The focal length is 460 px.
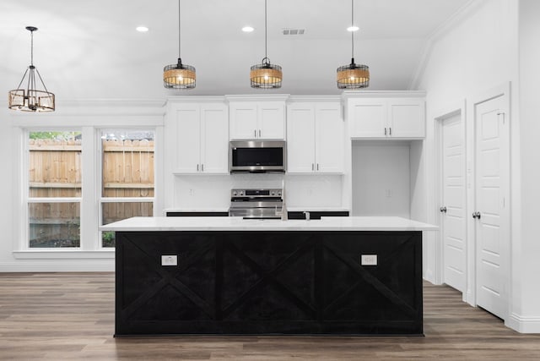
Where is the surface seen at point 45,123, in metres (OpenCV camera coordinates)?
(-3.11, -0.80, 6.39)

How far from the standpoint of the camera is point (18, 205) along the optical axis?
6398 mm

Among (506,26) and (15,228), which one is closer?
(506,26)

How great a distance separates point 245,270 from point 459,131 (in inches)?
113

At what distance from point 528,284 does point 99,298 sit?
399 cm

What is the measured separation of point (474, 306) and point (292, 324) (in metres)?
1.94

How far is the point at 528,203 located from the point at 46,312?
426 centimetres

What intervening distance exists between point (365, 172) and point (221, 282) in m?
3.41

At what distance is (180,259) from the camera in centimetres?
354

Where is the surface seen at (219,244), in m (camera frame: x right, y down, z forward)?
(-0.39, 0.49, 3.54)

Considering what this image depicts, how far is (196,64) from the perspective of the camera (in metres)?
5.86

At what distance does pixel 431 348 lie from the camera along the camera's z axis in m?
3.25

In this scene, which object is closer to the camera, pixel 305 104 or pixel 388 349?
pixel 388 349

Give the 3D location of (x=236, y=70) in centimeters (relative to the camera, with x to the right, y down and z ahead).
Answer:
(-43, -142, 596)

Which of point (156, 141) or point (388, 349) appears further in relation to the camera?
point (156, 141)

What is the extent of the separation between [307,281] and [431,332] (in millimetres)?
1065

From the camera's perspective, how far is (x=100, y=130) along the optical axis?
259 inches

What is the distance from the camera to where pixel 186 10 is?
15.2 ft

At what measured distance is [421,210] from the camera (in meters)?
5.82

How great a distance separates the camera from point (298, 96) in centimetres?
604

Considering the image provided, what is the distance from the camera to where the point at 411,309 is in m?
3.51
